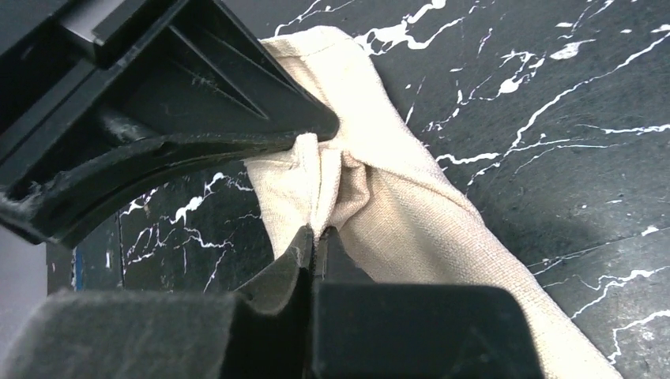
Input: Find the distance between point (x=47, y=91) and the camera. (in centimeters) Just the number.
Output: 9.9
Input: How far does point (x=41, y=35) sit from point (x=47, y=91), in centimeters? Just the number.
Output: 1.5
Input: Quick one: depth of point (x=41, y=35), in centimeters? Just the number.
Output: 9.3
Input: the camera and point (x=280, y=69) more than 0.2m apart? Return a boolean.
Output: false
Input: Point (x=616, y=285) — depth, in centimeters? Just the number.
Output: 11.0
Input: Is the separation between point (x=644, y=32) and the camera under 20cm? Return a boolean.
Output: true
